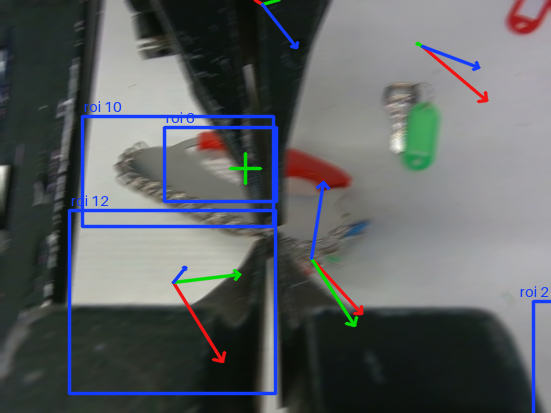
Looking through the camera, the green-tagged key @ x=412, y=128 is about 24 cm away.
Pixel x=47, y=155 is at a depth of 26 cm.
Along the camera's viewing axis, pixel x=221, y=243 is 24 cm out.
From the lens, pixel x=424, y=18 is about 25 cm away.
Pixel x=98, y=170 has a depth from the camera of 26 cm.
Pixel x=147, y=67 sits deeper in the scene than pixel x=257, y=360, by 21 cm.
